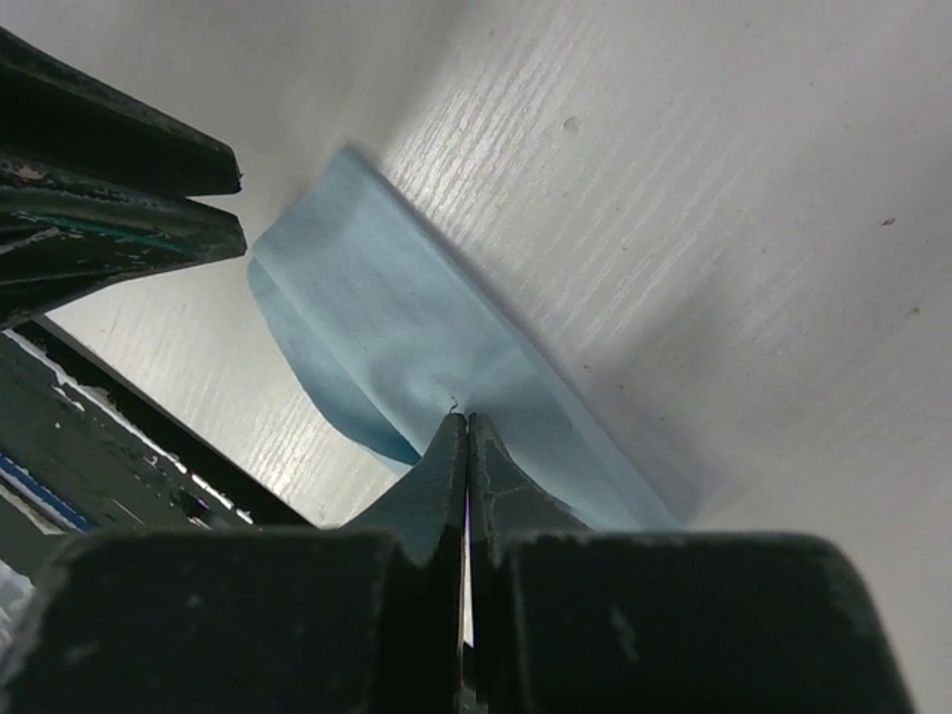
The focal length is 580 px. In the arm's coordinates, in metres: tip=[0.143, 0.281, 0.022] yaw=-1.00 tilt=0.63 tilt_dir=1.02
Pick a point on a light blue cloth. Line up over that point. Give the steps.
Light blue cloth: at (388, 335)
Spot straight below the gripper: (479, 409)
Gap right in the picture ≈ -0.026 m
Gap up in the picture ≈ 0.018 m
Picture right, in the arm's axes = (cos(yaw), sin(yaw)) = (cos(-1.00), sin(-1.00)) = (0.540, -0.841)
Picture up, in the arm's axes = (-sin(yaw), cos(yaw)) = (0.841, 0.540)
Move = gap right × picture right + gap up × picture up = -0.026 × (0.540, -0.841) + 0.018 × (0.841, 0.540) = (0.001, 0.032) m
New position = tip + move = (0.143, 0.281) + (0.001, 0.032) = (0.144, 0.313) m
Distance to move = √(0.001² + 0.032²) = 0.032 m
Already lined up (within 0.02 m)? 0.032 ≥ 0.02, so no
